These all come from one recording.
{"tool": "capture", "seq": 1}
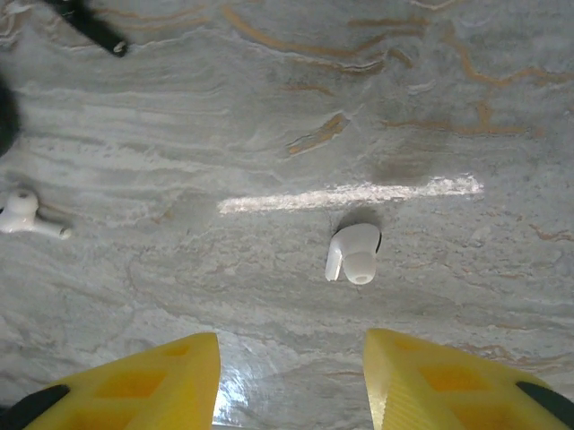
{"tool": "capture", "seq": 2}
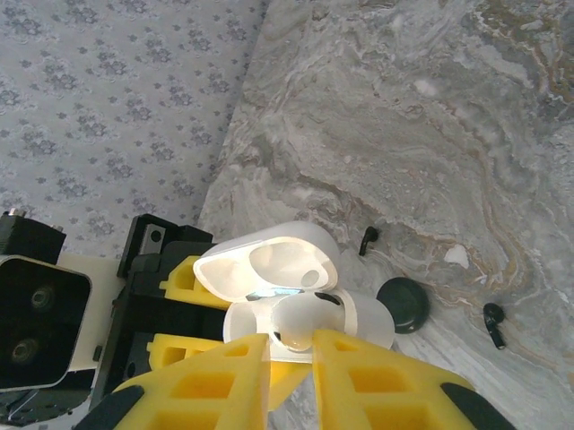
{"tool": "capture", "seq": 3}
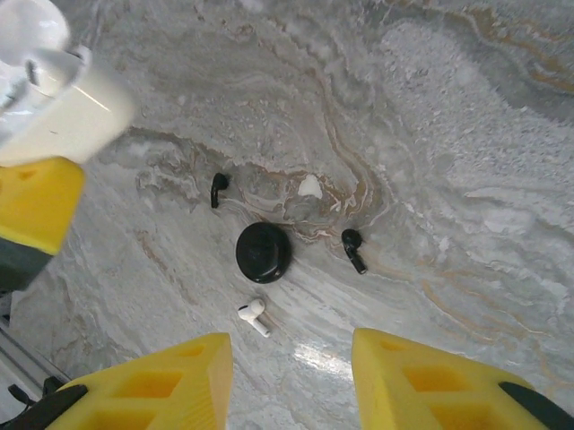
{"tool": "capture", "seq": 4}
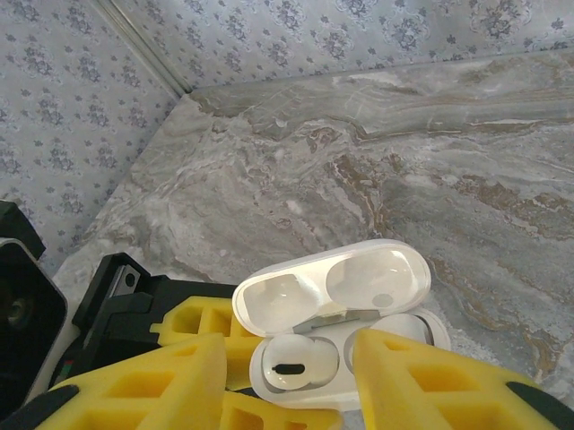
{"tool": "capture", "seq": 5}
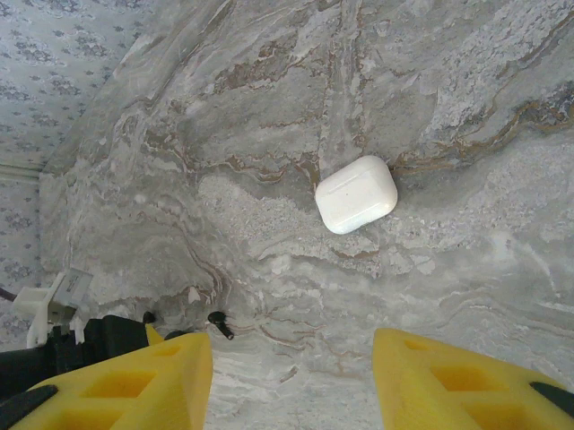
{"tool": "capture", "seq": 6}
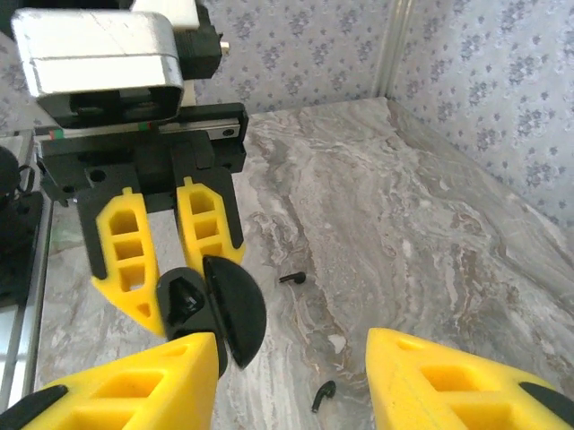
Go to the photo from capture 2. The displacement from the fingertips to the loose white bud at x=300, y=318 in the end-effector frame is 3 mm right, 4 mm up and 7 mm forward.
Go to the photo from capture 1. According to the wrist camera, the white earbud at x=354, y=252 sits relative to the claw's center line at 4 mm up.
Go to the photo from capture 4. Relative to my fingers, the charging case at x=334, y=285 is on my right.
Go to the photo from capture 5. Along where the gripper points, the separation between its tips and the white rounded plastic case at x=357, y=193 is 156 mm.
